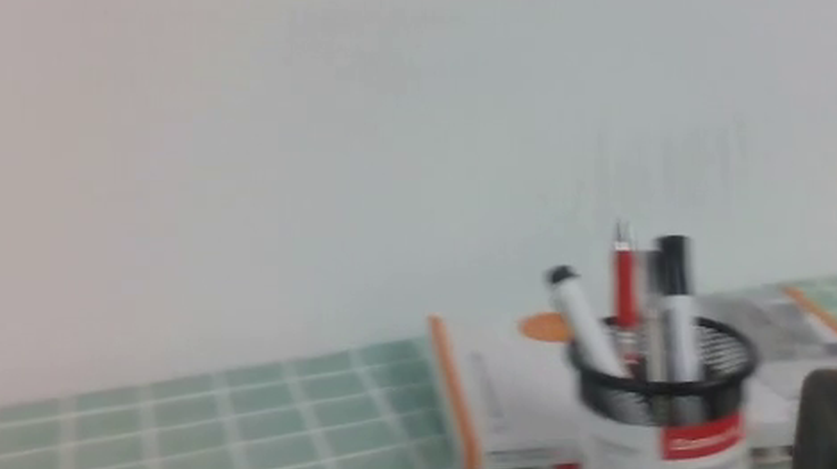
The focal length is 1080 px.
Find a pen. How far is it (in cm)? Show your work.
Location: (586, 321)
Endpoints: (556, 268), (607, 373)
Size in the image = √((607 − 556)² + (373 − 268)²) = 117 px
Physical size ≈ 5.8 cm
Distance from the camera = focal length × physical size ÷ size in the image = 1080 × 5.8 ÷ 117 = 53.5 cm
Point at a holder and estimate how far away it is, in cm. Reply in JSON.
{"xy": [666, 468], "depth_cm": 49.6}
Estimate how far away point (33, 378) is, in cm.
71.6
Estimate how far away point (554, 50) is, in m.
0.751
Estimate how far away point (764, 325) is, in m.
0.722
